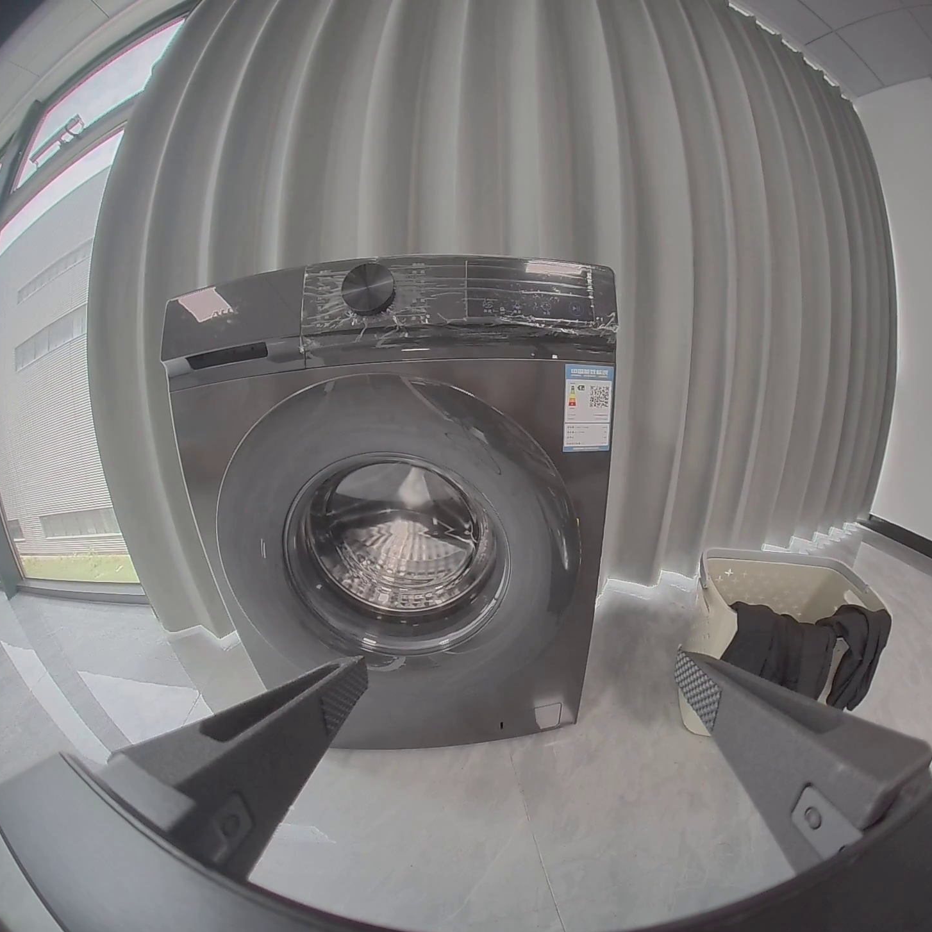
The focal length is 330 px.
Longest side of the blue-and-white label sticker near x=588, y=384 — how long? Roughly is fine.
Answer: About 11 centimetres
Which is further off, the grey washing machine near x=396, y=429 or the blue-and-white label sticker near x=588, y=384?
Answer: The blue-and-white label sticker
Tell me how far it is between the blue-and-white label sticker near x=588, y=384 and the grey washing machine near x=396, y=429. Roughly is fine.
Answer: About 23 centimetres
